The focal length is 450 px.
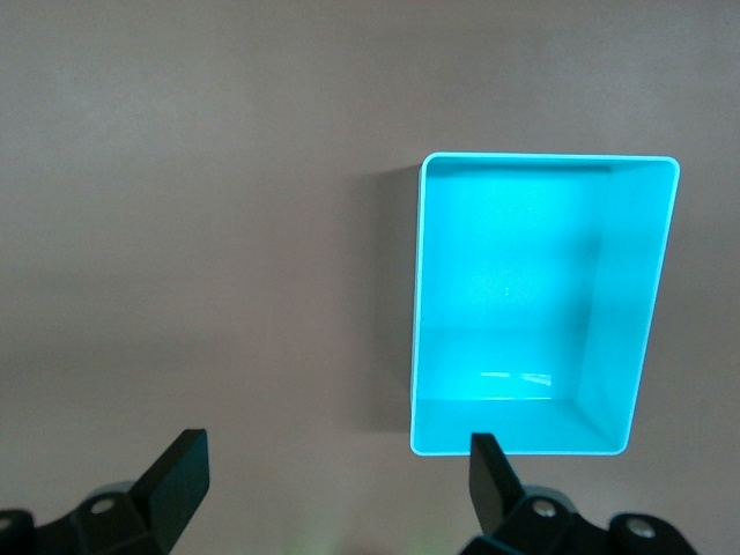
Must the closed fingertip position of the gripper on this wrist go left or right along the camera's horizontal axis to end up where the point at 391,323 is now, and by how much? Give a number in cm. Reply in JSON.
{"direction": "right", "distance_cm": 3.3}

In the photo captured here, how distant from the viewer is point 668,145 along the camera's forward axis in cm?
49.7

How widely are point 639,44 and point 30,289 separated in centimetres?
74.7

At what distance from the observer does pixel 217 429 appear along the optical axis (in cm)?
59.0

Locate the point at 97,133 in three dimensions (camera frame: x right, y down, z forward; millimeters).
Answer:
(-303, -161, 488)

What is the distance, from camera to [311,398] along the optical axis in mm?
578

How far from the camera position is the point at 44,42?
1.520 feet

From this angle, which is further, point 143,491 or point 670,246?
point 670,246

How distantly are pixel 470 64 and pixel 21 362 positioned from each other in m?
0.648

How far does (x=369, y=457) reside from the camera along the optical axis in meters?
0.603

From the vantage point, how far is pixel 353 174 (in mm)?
503

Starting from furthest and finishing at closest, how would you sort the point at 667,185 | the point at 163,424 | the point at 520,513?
the point at 163,424 → the point at 667,185 → the point at 520,513

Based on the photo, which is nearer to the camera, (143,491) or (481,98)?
(143,491)

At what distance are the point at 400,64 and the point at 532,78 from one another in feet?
0.468

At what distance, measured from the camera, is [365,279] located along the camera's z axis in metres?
0.536

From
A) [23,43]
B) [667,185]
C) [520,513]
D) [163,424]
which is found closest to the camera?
[520,513]

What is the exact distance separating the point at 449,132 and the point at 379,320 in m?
0.233

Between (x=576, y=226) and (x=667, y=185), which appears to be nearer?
(x=667, y=185)

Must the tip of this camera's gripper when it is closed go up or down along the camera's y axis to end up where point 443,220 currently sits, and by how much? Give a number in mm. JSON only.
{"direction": "up", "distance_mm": 128}

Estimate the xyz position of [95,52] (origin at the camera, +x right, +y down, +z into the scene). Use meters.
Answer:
(-0.292, -0.239, 0.467)

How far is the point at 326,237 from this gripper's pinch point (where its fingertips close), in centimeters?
37.7

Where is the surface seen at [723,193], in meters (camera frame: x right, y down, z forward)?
(0.404, -0.099, 0.512)

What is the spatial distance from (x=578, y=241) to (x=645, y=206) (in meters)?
0.087

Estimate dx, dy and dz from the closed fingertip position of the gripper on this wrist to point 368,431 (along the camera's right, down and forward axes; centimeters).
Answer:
(0.5, 14.3, 42.9)

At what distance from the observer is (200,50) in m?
0.467

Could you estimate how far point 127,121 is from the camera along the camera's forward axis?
485 millimetres

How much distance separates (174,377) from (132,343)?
6.6 cm
